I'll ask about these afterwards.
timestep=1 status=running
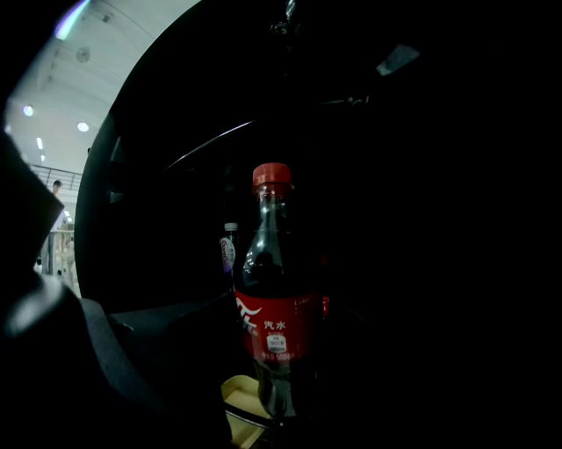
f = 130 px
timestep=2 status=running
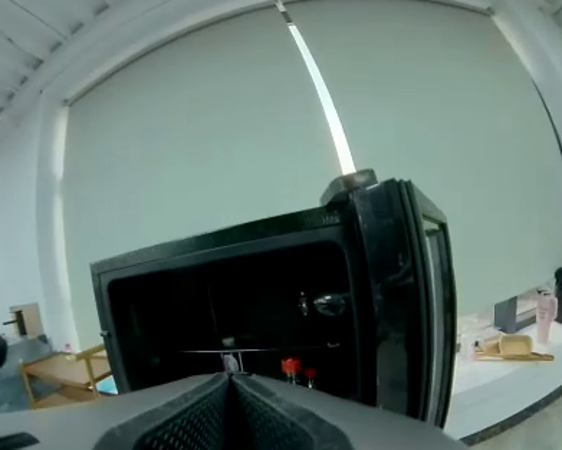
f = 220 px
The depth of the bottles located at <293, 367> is 11.6 inches.
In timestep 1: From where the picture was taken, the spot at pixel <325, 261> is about 8.0 inches away.
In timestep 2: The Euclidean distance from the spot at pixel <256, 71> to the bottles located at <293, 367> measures 52.4 inches.
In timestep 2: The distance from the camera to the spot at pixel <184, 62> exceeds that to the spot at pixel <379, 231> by 37.6 inches.
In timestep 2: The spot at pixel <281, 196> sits 39.0 inches from the camera.
